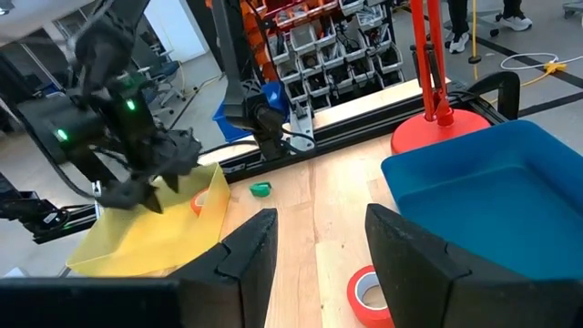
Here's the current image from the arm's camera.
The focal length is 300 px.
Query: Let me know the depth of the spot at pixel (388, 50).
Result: 221.3 centimeters
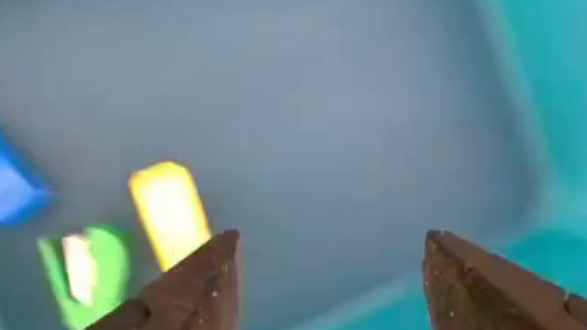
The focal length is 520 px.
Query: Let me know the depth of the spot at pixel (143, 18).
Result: 19.8 centimeters
